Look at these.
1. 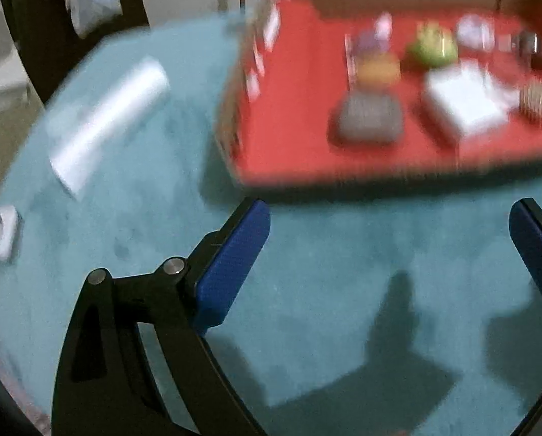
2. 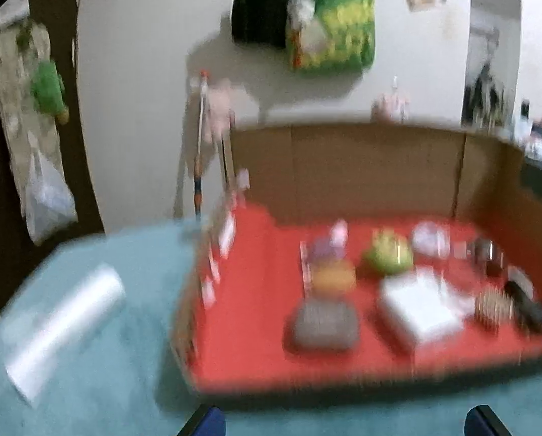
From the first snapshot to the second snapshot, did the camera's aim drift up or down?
up
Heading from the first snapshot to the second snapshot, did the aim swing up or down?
up
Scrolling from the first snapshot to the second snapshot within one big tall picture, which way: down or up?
up
